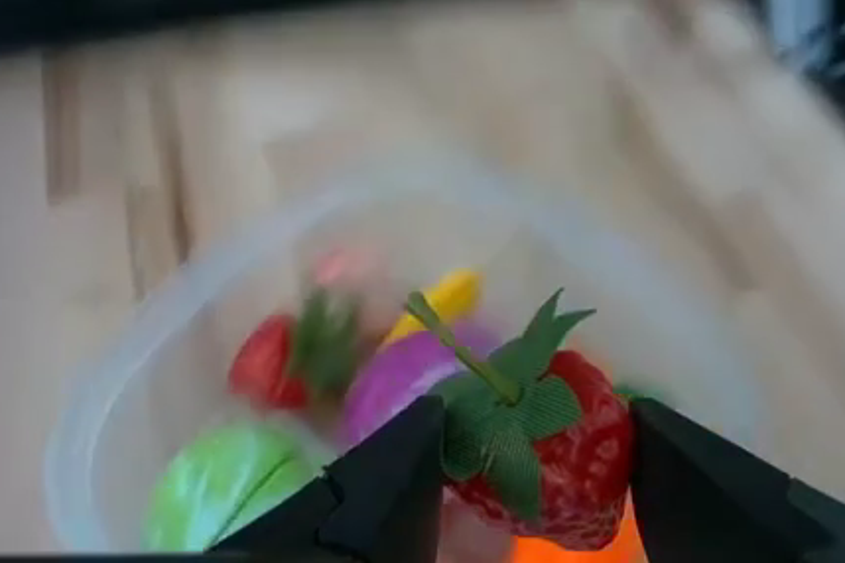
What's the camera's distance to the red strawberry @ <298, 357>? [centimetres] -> about 21.1cm
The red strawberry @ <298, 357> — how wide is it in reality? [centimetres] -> about 4.6cm
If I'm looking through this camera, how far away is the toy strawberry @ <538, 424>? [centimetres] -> about 9.7cm
